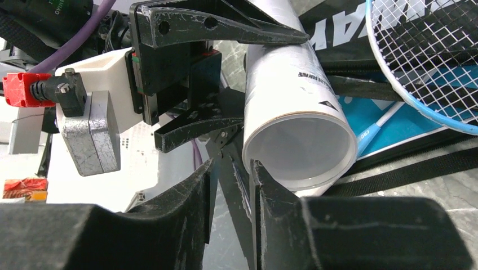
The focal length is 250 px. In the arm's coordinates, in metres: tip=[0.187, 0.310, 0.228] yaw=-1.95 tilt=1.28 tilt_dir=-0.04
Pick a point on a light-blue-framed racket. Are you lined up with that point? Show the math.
Light-blue-framed racket: pixel (422, 31)
Spot straight below the gripper: (377, 180)
Error right in the image ≈ 0.078 m
Error up in the image ≈ 0.137 m
Image right, in the arm's axes = (cos(yaw), sin(yaw)) = (cos(-1.95), sin(-1.95)) = (-0.370, -0.929)
Image up, in the arm's axes = (-sin(yaw), cos(yaw)) = (0.929, -0.370)
Move = error right × image right + error up × image up = 0.078 × (-0.370, -0.929) + 0.137 × (0.929, -0.370) = (0.098, -0.123) m
Target = tip + move = (0.187, 0.310) + (0.098, -0.123) = (0.285, 0.187) m
Length of the move = √(0.098² + (-0.123)²) = 0.157 m
Lined up (within 0.02 m)? 0.157 ≥ 0.02, so no
